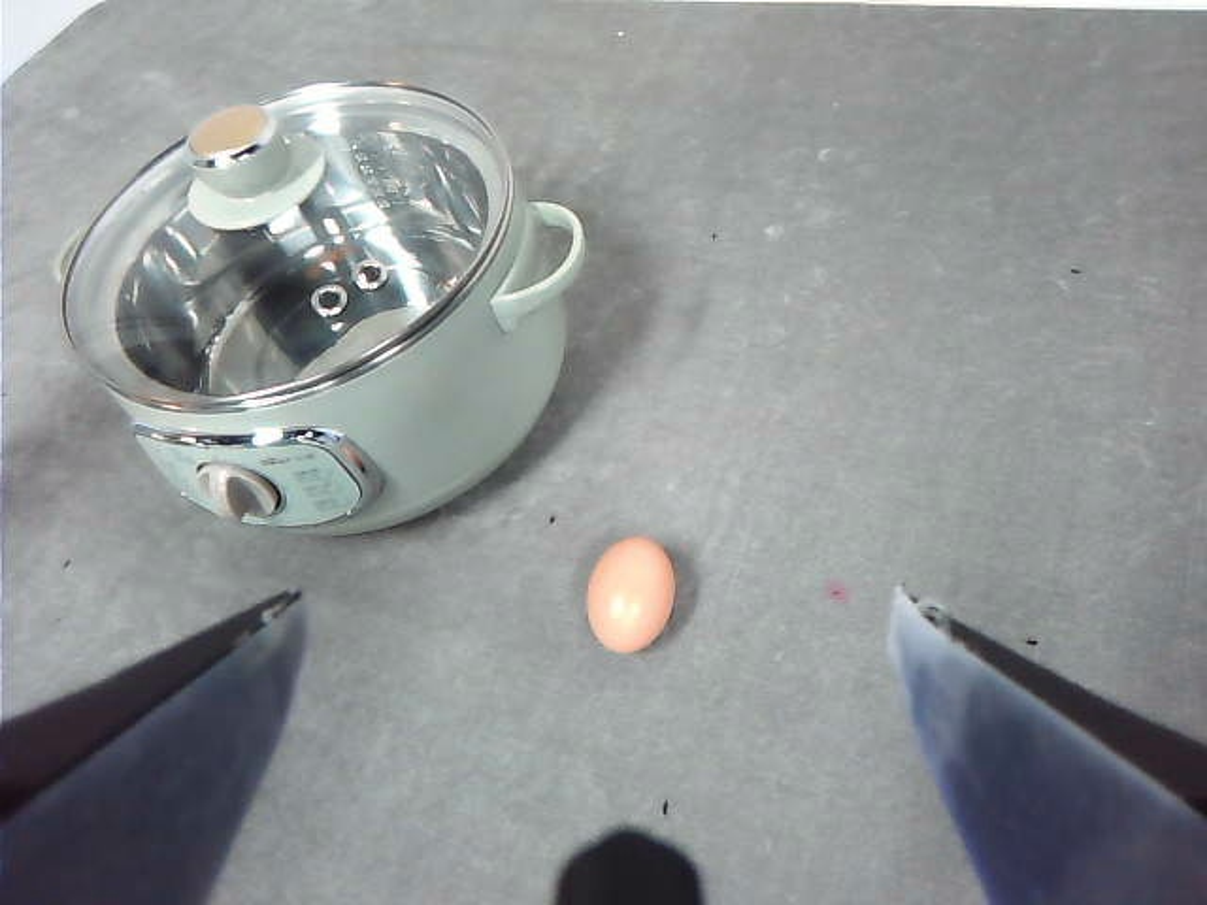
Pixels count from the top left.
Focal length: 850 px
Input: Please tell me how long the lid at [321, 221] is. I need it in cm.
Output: about 23.6 centimetres
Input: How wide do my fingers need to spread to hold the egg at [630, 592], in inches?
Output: about 1.7 inches
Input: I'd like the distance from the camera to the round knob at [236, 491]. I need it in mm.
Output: about 406 millimetres
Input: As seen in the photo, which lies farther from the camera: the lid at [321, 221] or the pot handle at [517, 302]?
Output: the lid
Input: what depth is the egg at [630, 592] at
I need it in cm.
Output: about 40.3 centimetres
